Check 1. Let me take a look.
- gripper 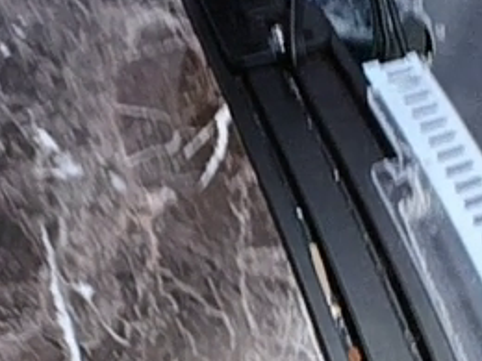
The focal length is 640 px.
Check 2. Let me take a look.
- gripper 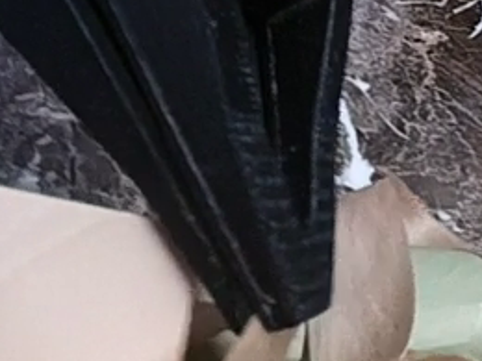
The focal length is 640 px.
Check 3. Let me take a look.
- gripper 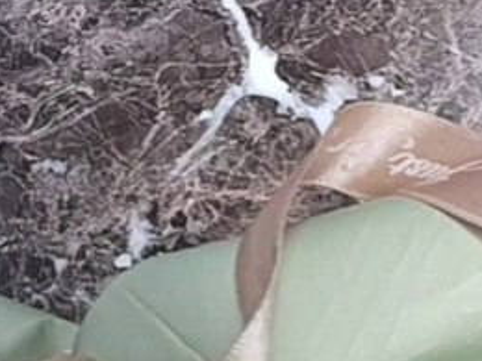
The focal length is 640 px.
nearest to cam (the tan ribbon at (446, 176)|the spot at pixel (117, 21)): The tan ribbon at (446, 176)
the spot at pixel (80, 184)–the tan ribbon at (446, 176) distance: 13.1 centimetres
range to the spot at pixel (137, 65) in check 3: 22.6 centimetres
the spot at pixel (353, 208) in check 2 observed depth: 15.7 centimetres
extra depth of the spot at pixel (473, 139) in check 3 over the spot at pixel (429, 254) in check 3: 2.0 centimetres
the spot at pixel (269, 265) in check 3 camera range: 13.2 centimetres
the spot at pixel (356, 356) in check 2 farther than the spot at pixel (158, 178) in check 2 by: 4.3 centimetres
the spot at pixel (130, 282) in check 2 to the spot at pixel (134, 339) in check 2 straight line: 1.0 centimetres
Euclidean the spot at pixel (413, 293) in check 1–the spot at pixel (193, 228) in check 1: 11.7 centimetres
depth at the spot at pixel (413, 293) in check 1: 30.3 centimetres
